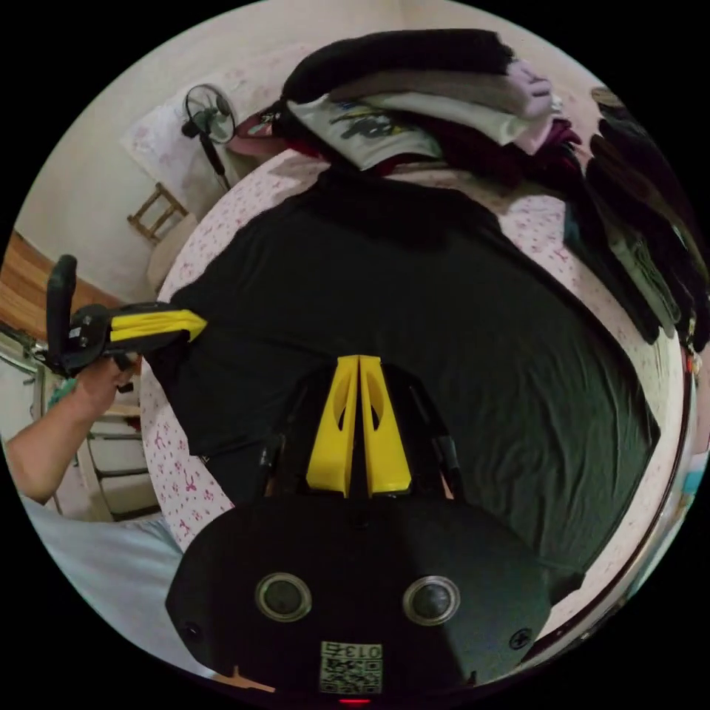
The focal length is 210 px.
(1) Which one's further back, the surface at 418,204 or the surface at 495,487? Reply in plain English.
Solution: The surface at 418,204, by depth.
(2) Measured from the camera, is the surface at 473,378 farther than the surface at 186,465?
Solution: No.
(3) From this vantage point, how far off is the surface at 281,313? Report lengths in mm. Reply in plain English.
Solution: I'd say 200 millimeters.
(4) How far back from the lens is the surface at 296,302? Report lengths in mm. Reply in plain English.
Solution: Maybe 200 millimeters.
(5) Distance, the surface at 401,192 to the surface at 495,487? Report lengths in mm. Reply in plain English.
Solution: That's roughly 326 millimeters.
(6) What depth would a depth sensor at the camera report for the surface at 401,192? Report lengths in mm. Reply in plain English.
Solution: Close to 200 millimeters.
